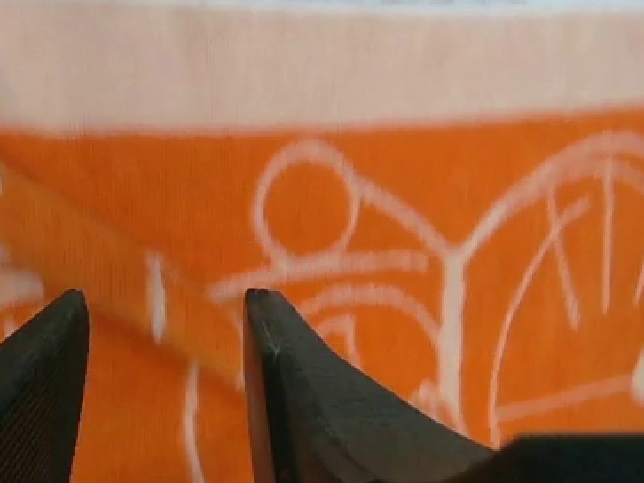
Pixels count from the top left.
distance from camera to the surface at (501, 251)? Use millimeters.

350 millimetres

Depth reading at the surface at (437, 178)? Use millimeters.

329 millimetres

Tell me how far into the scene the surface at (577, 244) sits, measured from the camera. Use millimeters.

372 millimetres

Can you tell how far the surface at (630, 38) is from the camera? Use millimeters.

379 millimetres

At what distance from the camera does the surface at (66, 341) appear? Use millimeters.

116 millimetres

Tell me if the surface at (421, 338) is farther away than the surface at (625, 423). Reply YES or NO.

NO

